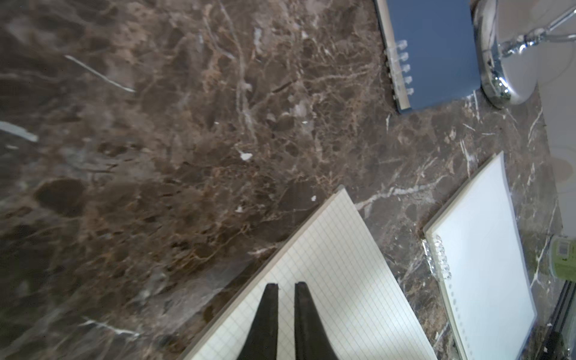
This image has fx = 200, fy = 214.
Give me the range from the camera to the surface at <336, 317>. A rough figure will do.
about 6 inches
Determine whether the surface at <269, 131> is located at a distance greater than 2.5 inches from the camera. (Y/N)
Y
The surface at <158, 141> is how far from the camera? A rough figure will do.
about 4 inches
what depth is the surface at <523, 56> at
A rough figure will do.
about 11 inches
